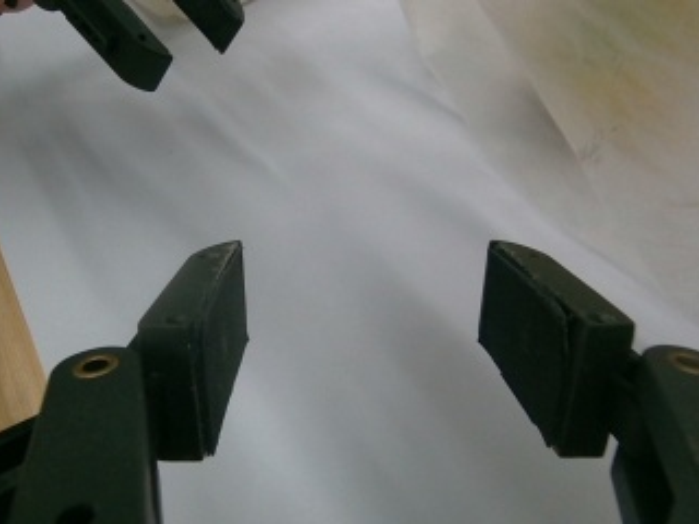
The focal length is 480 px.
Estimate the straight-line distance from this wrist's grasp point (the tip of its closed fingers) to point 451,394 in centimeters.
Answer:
7.7

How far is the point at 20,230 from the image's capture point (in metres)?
0.25

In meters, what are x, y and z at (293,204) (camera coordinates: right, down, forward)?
(-0.028, -0.029, 0.235)

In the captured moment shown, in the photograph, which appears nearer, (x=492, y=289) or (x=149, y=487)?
(x=149, y=487)

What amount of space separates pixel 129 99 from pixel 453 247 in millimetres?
240

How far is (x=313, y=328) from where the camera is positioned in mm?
194

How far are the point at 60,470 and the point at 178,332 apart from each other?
0.076 ft

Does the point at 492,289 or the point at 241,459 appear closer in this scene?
the point at 492,289

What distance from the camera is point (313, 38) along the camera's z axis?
1.048 feet

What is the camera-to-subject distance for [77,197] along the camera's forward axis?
0.856 feet

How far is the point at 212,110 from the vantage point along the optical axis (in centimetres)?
29.0

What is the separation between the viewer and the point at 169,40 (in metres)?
0.35

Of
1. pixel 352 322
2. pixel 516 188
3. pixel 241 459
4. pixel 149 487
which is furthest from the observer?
pixel 516 188

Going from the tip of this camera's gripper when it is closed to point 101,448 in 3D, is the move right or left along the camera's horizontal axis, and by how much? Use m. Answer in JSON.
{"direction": "left", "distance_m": 0.034}

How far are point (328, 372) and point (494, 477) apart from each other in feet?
0.22

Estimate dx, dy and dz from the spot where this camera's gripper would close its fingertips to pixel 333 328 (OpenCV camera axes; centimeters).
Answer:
(-1.3, 2.1, 8.0)

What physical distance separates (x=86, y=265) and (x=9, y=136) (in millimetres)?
146

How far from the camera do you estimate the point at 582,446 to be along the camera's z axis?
3.15 inches

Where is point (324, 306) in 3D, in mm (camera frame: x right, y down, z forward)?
(-11, 19, 199)

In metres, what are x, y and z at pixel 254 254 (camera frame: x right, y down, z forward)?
(-0.044, -0.004, 0.221)

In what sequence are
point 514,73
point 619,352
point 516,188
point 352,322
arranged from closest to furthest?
point 619,352 → point 352,322 → point 516,188 → point 514,73

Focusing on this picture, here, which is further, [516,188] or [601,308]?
[516,188]

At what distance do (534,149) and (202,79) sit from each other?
21.4 cm

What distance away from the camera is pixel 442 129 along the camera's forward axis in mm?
250

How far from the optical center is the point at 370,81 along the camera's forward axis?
28.3cm

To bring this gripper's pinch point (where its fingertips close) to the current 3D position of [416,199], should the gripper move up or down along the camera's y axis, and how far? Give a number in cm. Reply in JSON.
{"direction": "up", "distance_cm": 3.6}

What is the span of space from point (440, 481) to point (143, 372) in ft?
0.39
